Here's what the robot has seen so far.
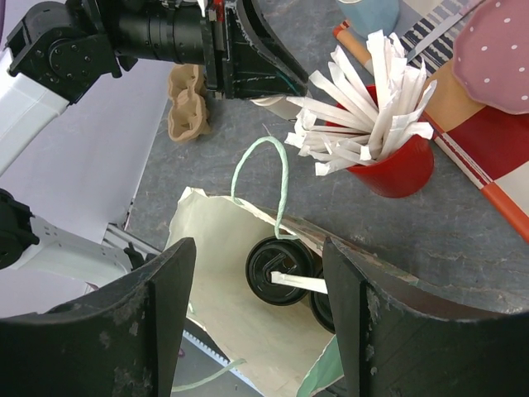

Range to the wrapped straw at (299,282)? 13.0 inches.
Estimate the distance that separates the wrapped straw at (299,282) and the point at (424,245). 8.9 inches.
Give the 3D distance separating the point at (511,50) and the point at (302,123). 12.7 inches.
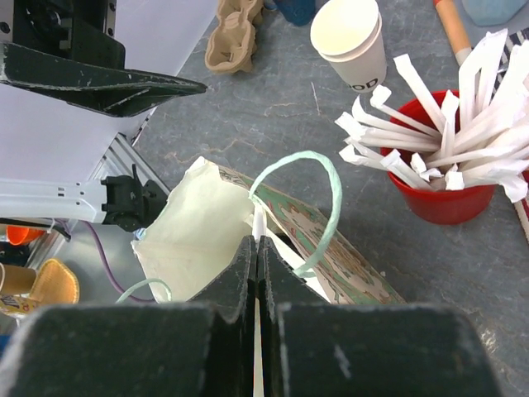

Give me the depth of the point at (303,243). 10.1 inches.
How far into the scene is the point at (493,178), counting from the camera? 8.8 inches.
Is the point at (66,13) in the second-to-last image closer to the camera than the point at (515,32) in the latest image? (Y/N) Y.
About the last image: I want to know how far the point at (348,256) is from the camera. 15.2 inches.
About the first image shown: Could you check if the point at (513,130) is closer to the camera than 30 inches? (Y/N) Y.
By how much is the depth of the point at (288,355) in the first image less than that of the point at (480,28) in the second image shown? 4.6 inches.
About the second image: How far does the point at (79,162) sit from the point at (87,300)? 13.6 inches.
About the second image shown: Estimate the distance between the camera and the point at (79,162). 32.5 inches.
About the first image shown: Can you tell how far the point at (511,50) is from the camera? 17.0 inches.
